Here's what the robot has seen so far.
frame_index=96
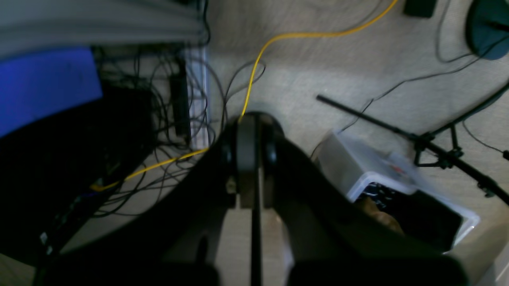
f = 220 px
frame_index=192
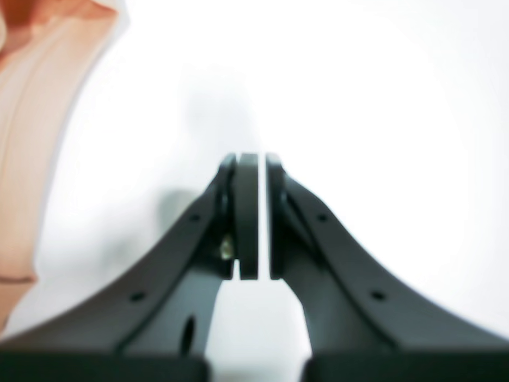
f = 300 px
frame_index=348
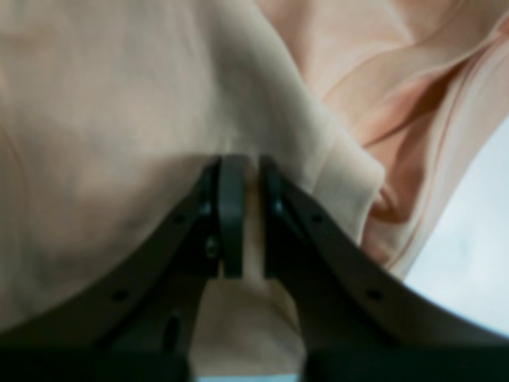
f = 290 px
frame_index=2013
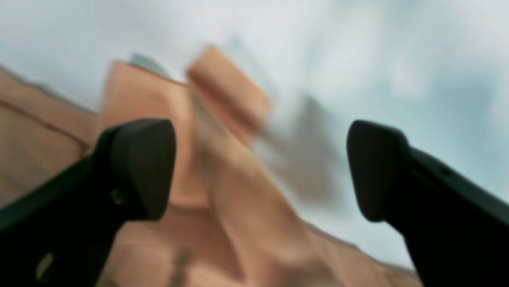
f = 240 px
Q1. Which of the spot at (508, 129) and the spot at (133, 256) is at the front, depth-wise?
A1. spot at (508, 129)

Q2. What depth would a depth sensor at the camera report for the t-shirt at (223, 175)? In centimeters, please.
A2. 16.2

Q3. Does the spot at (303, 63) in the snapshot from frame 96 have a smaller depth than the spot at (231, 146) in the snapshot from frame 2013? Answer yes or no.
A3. No.

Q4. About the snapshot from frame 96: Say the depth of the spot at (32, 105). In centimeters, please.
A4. 14.8

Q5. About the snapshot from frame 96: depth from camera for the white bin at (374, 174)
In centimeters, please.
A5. 53.3

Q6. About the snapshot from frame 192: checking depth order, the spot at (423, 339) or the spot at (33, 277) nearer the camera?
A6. spot at (423, 339)

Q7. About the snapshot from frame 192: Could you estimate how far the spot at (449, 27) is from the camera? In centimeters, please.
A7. 22.0

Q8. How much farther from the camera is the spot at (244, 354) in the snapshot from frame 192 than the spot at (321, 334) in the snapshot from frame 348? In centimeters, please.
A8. 9.3

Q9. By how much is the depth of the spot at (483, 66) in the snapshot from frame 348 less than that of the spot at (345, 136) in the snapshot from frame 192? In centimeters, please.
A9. 6.2

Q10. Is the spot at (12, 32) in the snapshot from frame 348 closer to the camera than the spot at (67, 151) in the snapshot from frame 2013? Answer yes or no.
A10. Yes.

